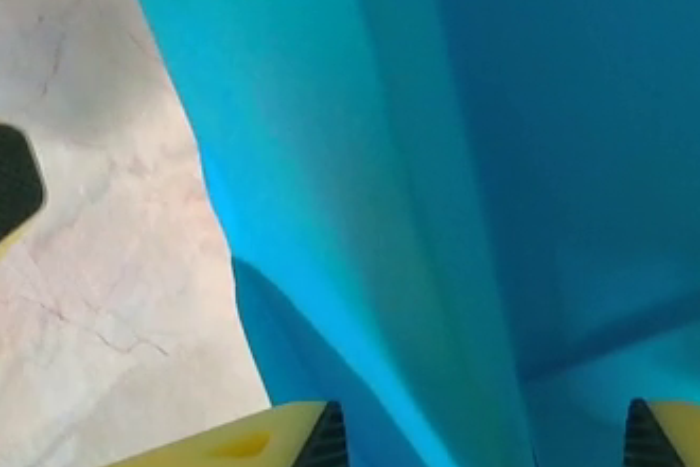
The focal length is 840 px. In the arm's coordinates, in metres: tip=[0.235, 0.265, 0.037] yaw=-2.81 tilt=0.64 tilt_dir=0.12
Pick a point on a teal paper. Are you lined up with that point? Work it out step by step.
Teal paper: at (535, 173)
Going straight down, the gripper lands at: (589, 343)
Error right in the image: about -0.009 m
Error up in the image: about 0.022 m
Image right, in the arm's axes = (cos(yaw), sin(yaw)) = (cos(-2.81), sin(-2.81)) = (-0.946, -0.326)
Image up, in the arm's axes = (-sin(yaw), cos(yaw)) = (0.326, -0.946)
Move = error right * image right + error up * image up = -0.009 * (-0.946, -0.326) + 0.022 * (0.326, -0.946) = (0.016, -0.018) m
Target = tip + move = (0.235, 0.265) + (0.016, -0.018) = (0.251, 0.247) m
Distance to move = sqrt(0.016^2 + (-0.018)^2) = 0.024 m
Lined up (within 0.02 m)? 0.024 >= 0.02, so no
